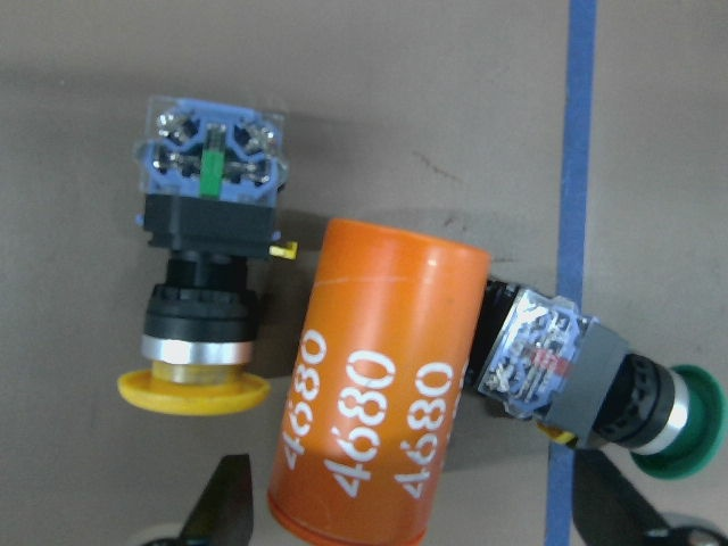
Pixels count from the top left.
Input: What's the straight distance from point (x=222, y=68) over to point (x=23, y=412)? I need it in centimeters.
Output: 12 cm
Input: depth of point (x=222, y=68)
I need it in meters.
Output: 0.16 m
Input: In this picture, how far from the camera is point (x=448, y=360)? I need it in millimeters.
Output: 127 mm
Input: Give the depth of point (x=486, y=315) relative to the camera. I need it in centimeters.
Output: 15 cm
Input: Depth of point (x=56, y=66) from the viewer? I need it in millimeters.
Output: 147 mm
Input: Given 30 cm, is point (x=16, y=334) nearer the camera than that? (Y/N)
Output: Y
